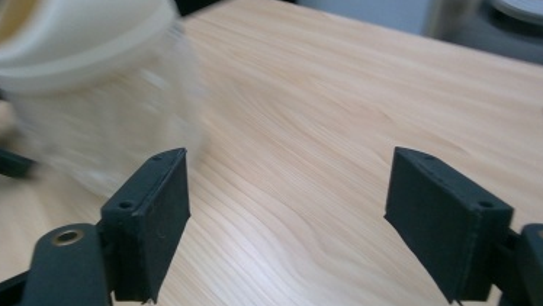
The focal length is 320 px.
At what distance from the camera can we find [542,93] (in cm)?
33.5

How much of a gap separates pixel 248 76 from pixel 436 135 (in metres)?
0.226

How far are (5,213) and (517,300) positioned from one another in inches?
14.00

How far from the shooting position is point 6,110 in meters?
0.387

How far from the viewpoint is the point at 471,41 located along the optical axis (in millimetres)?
1482

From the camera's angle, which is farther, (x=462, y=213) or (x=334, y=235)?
(x=334, y=235)

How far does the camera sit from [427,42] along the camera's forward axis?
1.397 feet

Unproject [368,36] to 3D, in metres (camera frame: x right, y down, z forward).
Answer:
(0.138, -0.166, 0.450)

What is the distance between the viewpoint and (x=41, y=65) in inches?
7.09

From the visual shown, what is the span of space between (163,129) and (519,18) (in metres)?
1.862

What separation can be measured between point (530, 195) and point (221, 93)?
311 millimetres

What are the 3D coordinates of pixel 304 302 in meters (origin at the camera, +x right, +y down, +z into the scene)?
(0.021, 0.098, 0.208)

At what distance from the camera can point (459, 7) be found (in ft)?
4.843

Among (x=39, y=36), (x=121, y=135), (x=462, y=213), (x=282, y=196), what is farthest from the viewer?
(x=282, y=196)

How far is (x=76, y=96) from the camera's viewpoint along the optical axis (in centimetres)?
19.5

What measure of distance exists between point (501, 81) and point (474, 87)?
3.3 cm

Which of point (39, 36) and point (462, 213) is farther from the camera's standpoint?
point (39, 36)

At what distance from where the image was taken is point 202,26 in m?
0.522

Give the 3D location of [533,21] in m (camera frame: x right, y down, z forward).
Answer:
(1.190, -0.601, 1.451)

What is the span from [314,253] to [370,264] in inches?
1.55

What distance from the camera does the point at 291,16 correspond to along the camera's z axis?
1.704 ft

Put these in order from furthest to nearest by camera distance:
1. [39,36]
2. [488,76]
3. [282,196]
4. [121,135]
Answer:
[488,76], [282,196], [121,135], [39,36]

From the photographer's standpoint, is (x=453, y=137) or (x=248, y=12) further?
(x=248, y=12)
